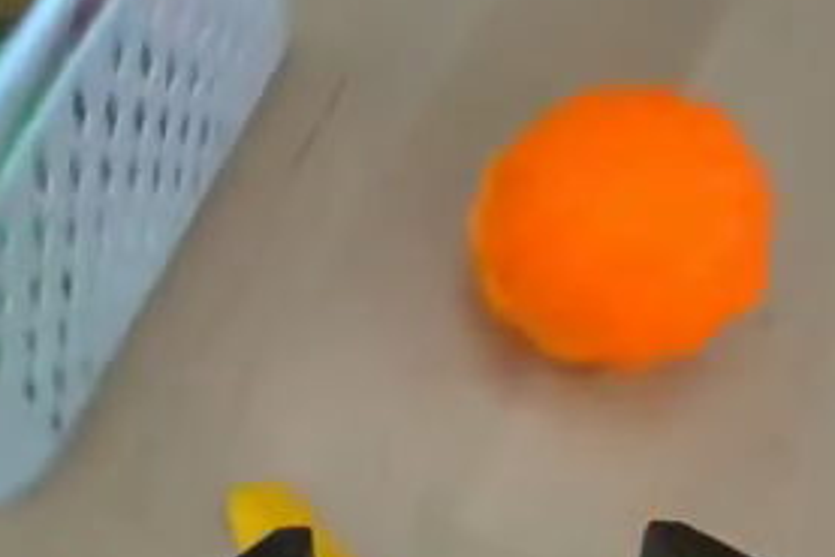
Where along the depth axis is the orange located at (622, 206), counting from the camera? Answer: 16.2cm.
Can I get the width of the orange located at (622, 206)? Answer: 5.1cm.
